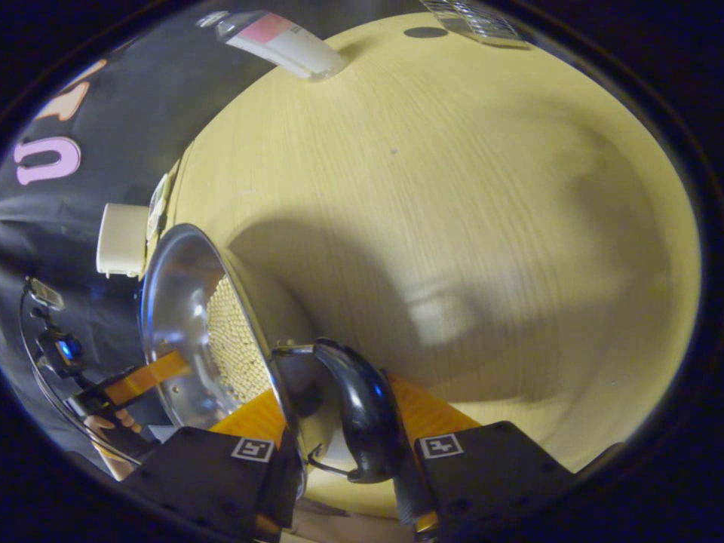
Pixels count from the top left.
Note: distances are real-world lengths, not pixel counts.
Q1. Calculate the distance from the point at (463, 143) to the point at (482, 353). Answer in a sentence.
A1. The 3D distance between the point at (463, 143) and the point at (482, 353) comes to 5.7 inches.

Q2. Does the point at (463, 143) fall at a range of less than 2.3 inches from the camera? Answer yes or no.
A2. no

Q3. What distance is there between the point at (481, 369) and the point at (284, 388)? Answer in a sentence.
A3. The Euclidean distance from the point at (481, 369) to the point at (284, 388) measures 4.1 inches.

